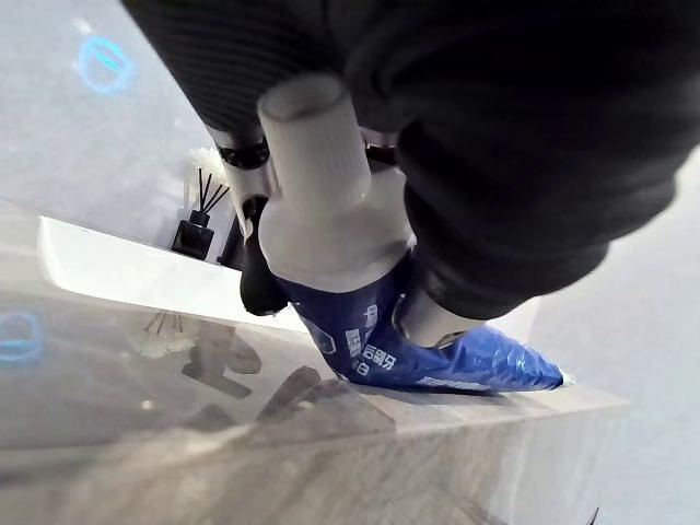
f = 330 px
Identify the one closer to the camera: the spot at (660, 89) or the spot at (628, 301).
Looks like the spot at (660, 89).
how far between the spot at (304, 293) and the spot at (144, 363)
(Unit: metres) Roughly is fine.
Looks like 0.07 meters.
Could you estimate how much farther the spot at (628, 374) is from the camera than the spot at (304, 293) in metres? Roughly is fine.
0.86 meters.
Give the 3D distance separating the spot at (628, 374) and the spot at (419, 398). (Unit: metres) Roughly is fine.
It comes to 1.13 meters.
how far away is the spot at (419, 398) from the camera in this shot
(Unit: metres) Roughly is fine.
Looks like 0.12 meters.
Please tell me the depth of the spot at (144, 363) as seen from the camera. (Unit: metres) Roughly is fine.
The spot at (144, 363) sits about 0.12 meters away.
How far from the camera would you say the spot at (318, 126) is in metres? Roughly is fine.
About 0.07 meters.
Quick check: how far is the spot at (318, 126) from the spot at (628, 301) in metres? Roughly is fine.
Close to 1.21 meters.
